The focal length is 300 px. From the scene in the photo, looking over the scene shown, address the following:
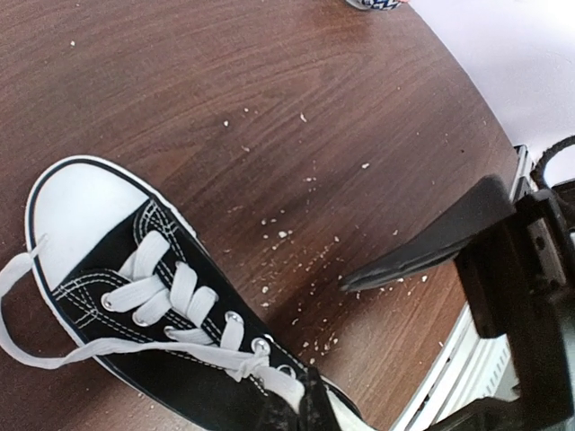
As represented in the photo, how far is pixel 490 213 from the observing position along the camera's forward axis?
0.102 meters

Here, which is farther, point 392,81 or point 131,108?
point 392,81

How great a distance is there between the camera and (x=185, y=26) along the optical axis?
0.214 meters

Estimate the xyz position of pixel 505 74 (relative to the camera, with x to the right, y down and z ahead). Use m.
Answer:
(0.384, -0.274, 0.415)

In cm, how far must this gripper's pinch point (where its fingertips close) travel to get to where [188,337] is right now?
5.6

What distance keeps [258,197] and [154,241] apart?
9.5 cm

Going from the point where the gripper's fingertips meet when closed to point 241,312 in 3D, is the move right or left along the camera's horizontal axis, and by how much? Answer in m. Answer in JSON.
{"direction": "left", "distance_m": 0.026}

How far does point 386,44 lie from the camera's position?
335 mm

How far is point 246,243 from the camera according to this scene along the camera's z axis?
0.649 ft

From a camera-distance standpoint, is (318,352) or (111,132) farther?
(318,352)

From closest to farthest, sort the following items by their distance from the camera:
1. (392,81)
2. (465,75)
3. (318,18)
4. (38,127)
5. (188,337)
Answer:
(188,337)
(38,127)
(318,18)
(392,81)
(465,75)

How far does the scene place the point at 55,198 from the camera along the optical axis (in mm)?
115

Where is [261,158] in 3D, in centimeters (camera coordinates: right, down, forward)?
(-2.4, -4.8, 21.7)

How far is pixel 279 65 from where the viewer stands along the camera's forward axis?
0.807ft

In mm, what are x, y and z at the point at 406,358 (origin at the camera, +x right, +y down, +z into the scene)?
(97, 116, 233)

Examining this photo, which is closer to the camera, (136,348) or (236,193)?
(136,348)

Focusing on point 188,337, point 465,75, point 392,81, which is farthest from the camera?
point 465,75

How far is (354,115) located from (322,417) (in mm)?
260

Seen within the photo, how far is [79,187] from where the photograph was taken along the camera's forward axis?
0.400 feet

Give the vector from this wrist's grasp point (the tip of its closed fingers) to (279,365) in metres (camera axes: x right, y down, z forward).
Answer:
(-0.008, 0.010, 0.032)

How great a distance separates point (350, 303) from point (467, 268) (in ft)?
0.328

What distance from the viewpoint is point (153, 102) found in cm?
18.9

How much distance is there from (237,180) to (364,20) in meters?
0.300

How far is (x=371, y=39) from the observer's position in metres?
0.322

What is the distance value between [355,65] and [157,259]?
283 mm

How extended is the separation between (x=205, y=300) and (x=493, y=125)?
52.9 centimetres

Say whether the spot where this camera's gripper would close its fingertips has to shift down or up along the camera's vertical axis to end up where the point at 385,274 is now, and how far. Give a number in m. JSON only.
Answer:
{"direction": "up", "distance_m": 0.034}
